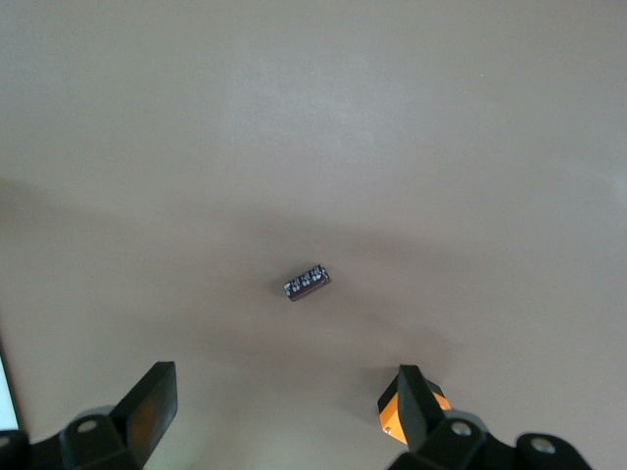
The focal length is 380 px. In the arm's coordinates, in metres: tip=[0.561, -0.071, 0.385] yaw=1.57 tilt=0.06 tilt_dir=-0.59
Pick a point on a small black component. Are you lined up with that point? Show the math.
Small black component: pixel (312, 279)
Spot straight below the gripper: (315, 232)
Error right in the picture ≈ -0.005 m
Error up in the picture ≈ -0.063 m
Picture right, in the arm's axes = (cos(yaw), sin(yaw)) = (cos(1.57), sin(1.57)) = (0.001, 1.000)
Picture up, in the arm's axes = (-sin(yaw), cos(yaw)) = (-1.000, 0.001)
Move = error right · picture right + error up · picture up = -0.005 · (0.001, 1.000) + (-0.063) · (-1.000, 0.001) = (0.063, -0.005) m
Target = tip + move = (0.561, -0.071) + (0.063, -0.005) = (0.624, -0.076) m
Length of the move = √(0.063² + (-0.005)²) = 0.063 m
Lined up (within 0.02 m)? 0.063 ≥ 0.02, so no
